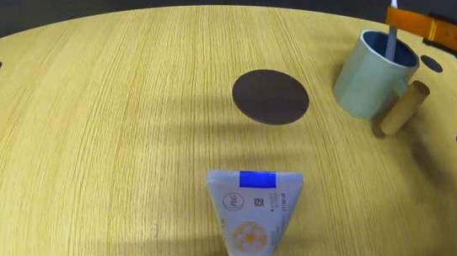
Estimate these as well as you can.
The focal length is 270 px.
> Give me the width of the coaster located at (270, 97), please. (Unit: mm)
111 mm
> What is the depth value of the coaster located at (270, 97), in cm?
37.2 cm
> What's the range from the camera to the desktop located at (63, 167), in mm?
278 mm
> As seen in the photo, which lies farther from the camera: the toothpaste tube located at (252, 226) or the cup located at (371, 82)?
the cup
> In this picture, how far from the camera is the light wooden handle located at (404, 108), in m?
0.291 m
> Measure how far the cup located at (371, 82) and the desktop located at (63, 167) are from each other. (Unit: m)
0.410 m
